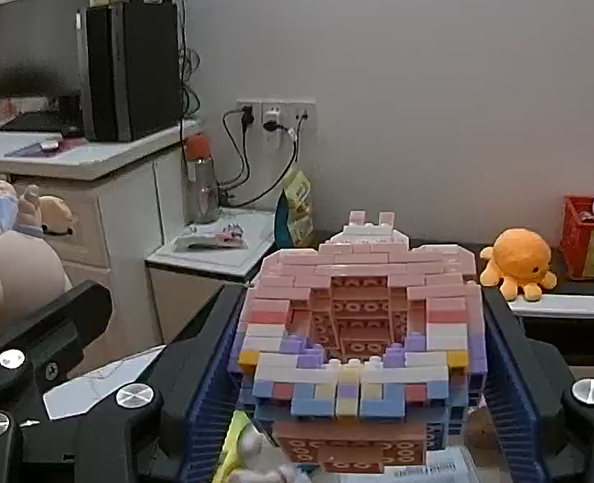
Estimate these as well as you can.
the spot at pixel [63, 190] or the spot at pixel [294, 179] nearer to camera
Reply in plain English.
Looks like the spot at pixel [63, 190].
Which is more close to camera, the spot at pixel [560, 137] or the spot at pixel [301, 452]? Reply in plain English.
The spot at pixel [301, 452], by the look of it.
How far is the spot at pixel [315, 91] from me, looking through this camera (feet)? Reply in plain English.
Its depth is about 4.6 feet.
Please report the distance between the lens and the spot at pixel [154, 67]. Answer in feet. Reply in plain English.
The camera is 4.3 feet from the spot at pixel [154, 67].
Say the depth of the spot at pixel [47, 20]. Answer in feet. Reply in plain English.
Roughly 4.7 feet.
